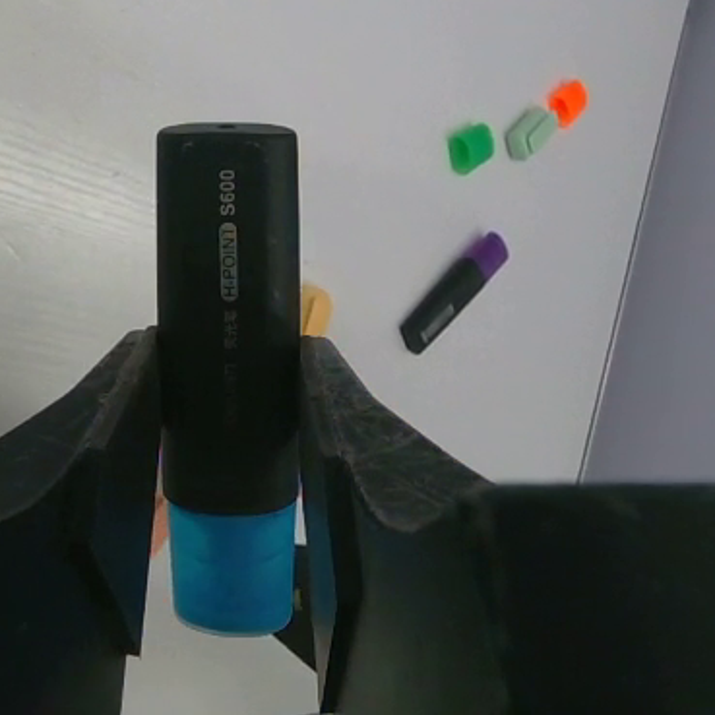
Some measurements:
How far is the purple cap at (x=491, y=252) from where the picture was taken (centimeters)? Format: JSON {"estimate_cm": 51.1}
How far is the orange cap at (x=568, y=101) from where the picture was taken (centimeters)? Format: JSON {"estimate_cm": 56.5}
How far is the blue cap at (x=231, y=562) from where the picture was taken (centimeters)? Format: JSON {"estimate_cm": 14.5}
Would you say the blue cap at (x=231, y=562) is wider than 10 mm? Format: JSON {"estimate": true}
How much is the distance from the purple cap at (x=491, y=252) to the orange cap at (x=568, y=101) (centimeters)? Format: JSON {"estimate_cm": 14.7}
